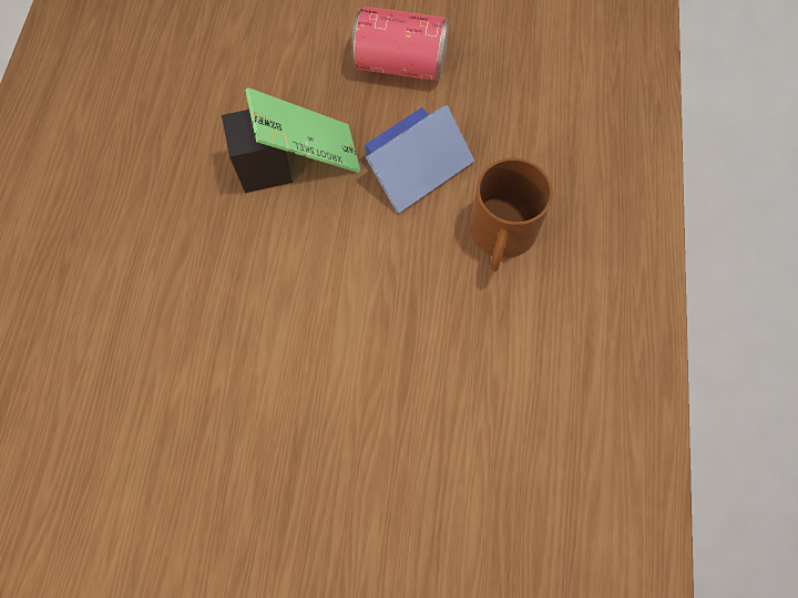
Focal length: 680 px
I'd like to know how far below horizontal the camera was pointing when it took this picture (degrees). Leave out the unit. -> 69
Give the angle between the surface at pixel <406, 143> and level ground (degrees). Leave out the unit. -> 40
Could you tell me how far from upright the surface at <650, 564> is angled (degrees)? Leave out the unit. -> 90
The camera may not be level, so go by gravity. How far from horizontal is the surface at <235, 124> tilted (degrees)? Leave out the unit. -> 0
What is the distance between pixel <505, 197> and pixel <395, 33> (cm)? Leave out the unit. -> 23.4
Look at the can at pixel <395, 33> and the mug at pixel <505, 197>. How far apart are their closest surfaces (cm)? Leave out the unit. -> 16.3
